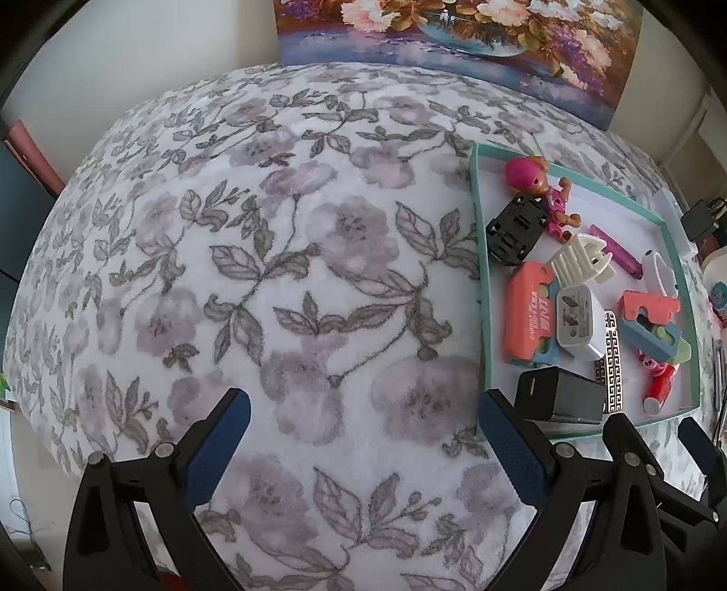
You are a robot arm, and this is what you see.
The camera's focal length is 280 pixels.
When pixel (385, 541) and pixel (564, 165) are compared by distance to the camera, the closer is pixel (385, 541).
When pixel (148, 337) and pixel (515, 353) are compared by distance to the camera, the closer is pixel (515, 353).
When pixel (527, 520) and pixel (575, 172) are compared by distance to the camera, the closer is pixel (527, 520).
